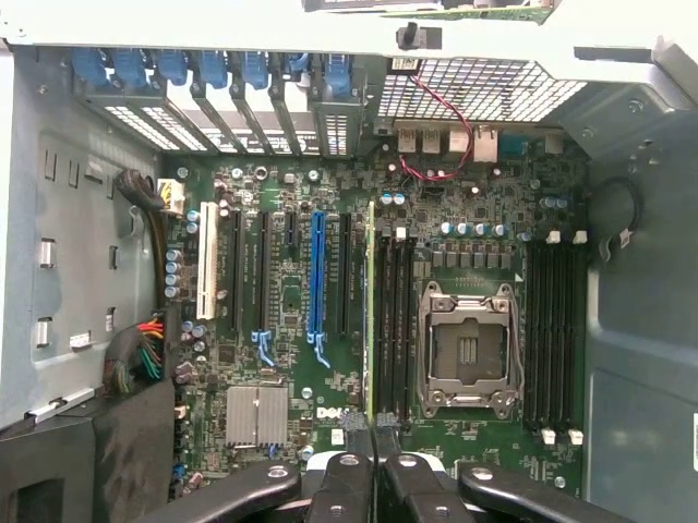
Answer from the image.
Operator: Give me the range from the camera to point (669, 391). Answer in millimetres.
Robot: 244 millimetres
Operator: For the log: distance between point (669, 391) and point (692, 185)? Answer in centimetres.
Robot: 11.7 centimetres
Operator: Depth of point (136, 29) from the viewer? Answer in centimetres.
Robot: 17.7 centimetres
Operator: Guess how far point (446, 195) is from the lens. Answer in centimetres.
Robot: 32.8 centimetres
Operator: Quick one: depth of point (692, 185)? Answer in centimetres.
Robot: 23.1 centimetres
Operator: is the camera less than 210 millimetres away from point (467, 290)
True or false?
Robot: False
